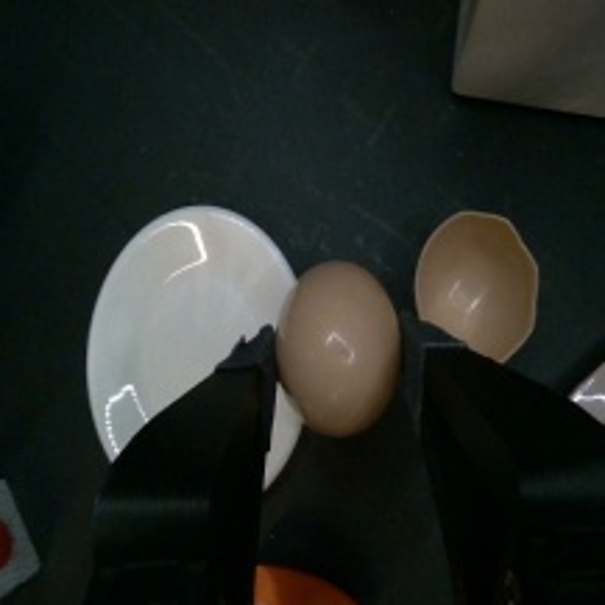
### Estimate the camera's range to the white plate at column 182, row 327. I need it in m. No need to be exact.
0.20

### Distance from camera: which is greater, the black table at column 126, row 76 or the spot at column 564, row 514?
black table at column 126, row 76

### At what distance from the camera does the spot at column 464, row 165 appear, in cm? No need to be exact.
18

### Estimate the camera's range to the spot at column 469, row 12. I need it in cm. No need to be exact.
15

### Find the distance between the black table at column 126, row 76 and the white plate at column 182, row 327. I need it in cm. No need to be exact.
10

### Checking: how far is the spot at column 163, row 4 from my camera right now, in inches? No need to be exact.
9

